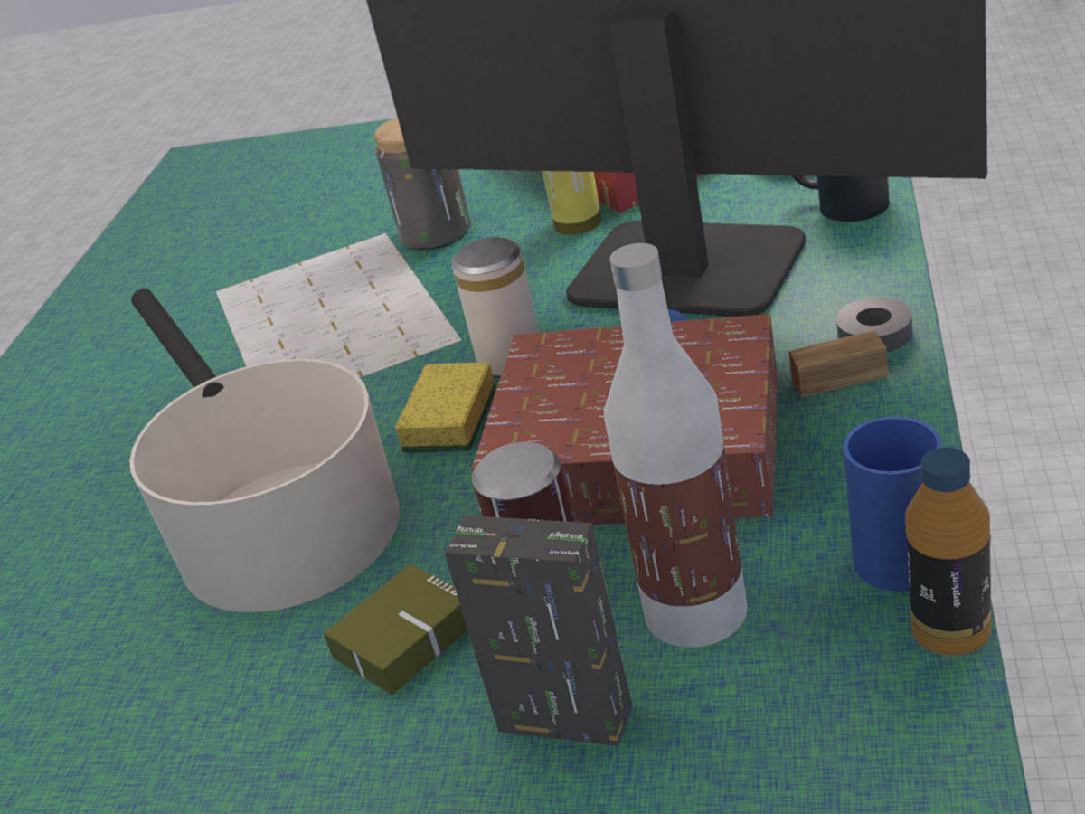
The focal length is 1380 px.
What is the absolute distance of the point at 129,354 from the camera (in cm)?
151.7

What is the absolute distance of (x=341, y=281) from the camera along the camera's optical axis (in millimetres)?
1564

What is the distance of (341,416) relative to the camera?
121.8 centimetres

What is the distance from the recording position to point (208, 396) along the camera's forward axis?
1204 millimetres

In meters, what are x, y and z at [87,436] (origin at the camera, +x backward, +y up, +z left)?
(-1.391, -0.030, 0.460)

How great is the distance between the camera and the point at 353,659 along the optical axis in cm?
102.1

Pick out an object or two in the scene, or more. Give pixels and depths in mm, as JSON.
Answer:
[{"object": "jar", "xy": [420, 195], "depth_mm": 1542}]

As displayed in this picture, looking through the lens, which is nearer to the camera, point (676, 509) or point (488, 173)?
point (676, 509)

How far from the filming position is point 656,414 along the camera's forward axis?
2.890 feet

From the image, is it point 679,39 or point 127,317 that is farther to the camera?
point 127,317

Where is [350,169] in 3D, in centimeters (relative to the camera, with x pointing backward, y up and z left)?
(-182.7, 31.5, 25.5)

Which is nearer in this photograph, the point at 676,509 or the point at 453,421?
the point at 676,509

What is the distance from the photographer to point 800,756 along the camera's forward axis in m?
0.89

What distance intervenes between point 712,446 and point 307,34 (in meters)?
4.79

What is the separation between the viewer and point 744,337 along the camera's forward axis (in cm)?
118.7

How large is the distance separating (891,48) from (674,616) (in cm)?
55.7

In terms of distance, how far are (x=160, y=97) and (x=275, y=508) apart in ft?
14.32

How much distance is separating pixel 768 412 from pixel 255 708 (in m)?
0.46
